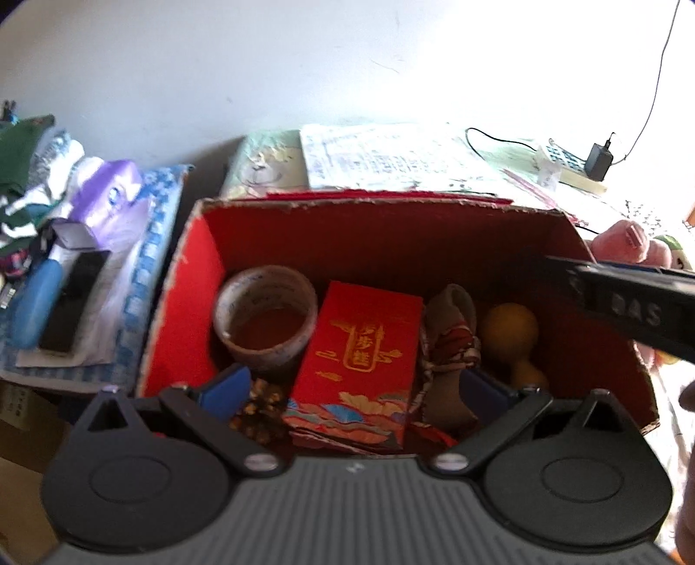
Determine whether the red packet is narrower than 2 inches.
1: No
2: Yes
Answer: 1
Give me the range from the camera to the red packet.
1: 8.4 inches
2: 12.1 inches
3: 5.8 inches
Answer: 1
